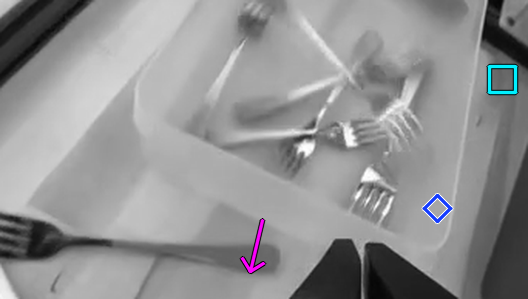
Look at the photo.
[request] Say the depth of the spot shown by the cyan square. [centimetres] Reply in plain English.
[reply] Its depth is about 44.6 cm.
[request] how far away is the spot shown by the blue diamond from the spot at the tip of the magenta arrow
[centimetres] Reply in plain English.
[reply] That's roughly 11.7 cm.
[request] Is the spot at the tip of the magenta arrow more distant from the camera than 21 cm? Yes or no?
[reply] Yes
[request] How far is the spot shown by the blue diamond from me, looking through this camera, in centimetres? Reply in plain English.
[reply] About 28.7 cm from the camera.
